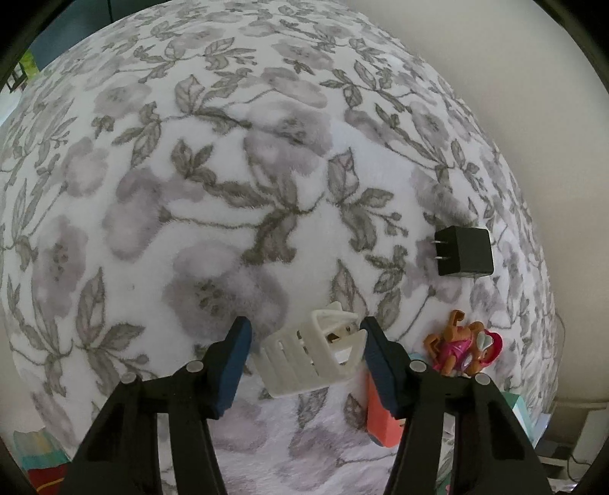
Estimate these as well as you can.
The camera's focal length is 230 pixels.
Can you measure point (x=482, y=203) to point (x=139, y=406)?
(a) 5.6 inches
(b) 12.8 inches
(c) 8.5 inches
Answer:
(b)
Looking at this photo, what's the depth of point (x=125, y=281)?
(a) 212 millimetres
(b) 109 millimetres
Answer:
(b)
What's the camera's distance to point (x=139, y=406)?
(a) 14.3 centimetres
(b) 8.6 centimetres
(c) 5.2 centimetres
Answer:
(c)
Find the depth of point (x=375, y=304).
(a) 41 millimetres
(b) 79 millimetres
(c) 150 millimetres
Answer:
(c)
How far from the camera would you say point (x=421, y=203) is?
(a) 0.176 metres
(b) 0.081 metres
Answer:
(a)
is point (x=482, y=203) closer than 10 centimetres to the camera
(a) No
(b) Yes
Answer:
(a)
